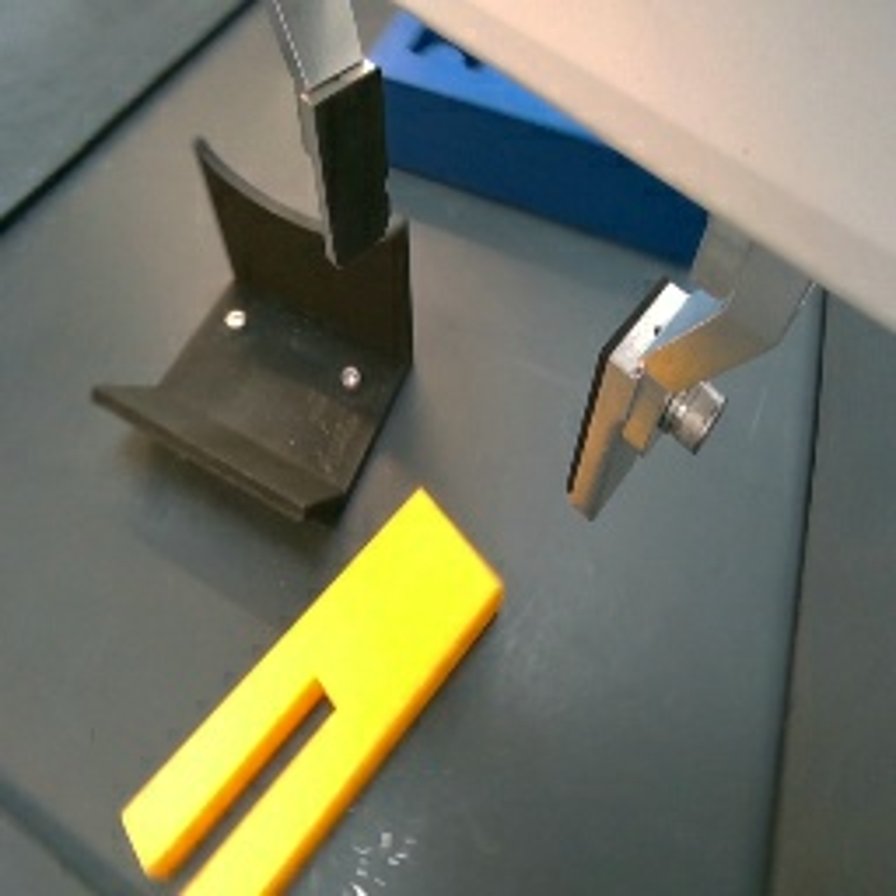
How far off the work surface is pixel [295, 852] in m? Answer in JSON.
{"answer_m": 0.019}
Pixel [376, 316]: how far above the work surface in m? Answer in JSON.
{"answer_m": 0.025}
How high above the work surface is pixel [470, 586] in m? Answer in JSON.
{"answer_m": 0.021}
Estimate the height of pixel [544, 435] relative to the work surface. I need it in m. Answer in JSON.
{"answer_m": 0.000}
